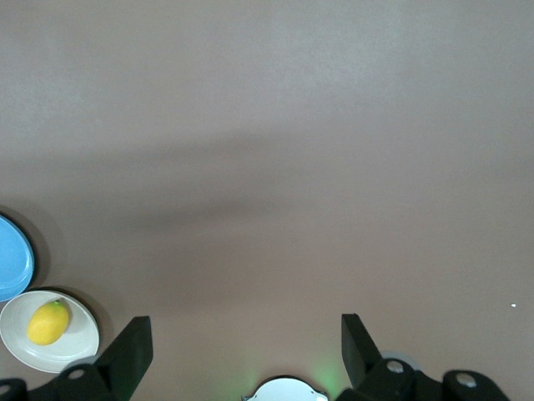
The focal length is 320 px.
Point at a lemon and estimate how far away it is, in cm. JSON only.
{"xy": [48, 322], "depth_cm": 58.1}
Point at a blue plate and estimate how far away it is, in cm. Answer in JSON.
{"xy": [15, 250], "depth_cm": 58.2}
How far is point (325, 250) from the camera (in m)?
0.589
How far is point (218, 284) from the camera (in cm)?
61.4
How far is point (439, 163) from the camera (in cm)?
53.9
